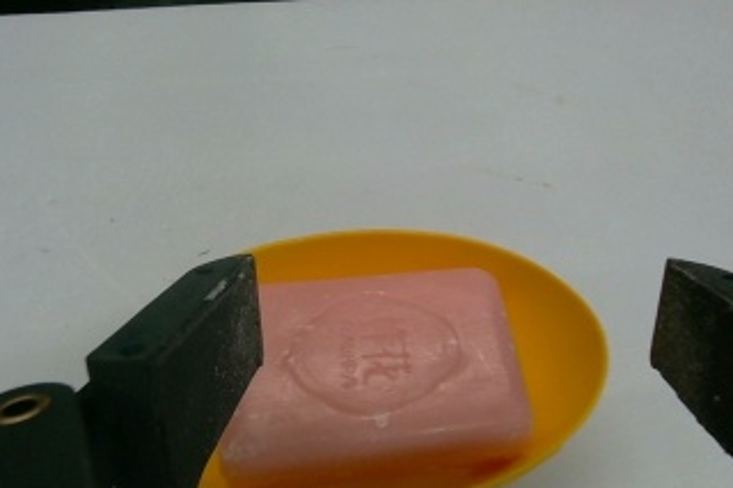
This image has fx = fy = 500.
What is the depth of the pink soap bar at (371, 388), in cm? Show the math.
Real size ≈ 5.1 cm
Edge pixels: (361, 278), (379, 474)
Size in pixels = √((379 - 361)² + (474 - 278)²) = 197 px
Depth = focal length × real size / size in pixels = 500 × 5.1 / 197 = 12.9 cm
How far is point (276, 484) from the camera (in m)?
0.116
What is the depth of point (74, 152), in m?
0.230
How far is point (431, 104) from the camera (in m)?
0.271
